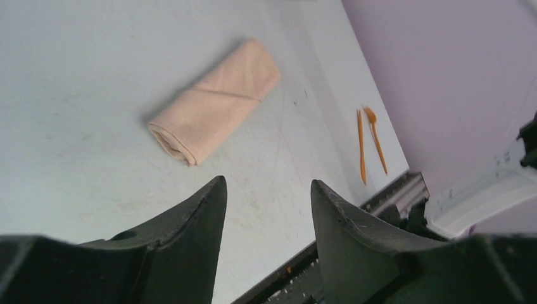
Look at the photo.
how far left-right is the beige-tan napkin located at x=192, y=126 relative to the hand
10.4 centimeters left
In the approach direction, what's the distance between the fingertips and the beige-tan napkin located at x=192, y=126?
18.8 centimeters
